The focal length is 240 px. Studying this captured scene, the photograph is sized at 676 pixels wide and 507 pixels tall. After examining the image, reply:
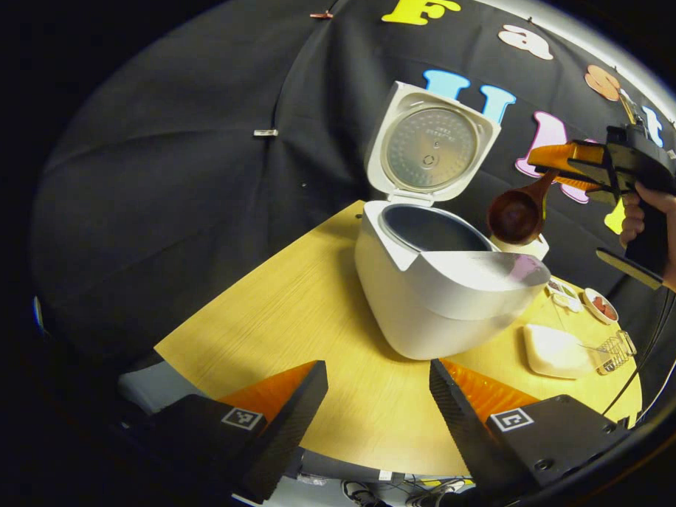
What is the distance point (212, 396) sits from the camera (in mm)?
197

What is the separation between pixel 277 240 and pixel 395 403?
84.0 cm

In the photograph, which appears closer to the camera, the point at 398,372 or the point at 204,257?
the point at 398,372

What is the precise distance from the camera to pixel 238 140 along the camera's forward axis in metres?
0.651

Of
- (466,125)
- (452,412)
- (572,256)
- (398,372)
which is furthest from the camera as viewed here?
(572,256)

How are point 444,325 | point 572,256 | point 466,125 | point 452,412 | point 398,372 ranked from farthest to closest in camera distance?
1. point 572,256
2. point 466,125
3. point 398,372
4. point 444,325
5. point 452,412

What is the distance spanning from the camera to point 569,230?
1.787 feet

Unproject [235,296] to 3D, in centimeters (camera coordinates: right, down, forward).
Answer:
(-16.8, 7.6, 35.2)

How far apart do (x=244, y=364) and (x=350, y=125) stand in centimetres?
80.6

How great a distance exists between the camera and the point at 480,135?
0.340m

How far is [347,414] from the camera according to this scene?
8.39 inches

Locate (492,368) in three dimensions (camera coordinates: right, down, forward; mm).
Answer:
(241, 215, 277)

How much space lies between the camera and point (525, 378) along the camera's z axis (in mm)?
249

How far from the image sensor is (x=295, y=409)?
87mm

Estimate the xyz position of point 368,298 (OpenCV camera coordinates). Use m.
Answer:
(0.047, 0.080, 0.362)

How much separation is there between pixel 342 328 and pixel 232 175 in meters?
0.679

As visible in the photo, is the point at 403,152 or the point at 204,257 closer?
the point at 403,152

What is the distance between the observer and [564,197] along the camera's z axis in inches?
20.11

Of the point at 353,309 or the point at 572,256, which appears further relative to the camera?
the point at 572,256

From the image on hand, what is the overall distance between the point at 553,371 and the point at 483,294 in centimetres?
31.0

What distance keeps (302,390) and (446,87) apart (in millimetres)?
897

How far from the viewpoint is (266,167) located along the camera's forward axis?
0.820 meters

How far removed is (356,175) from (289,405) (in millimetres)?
820
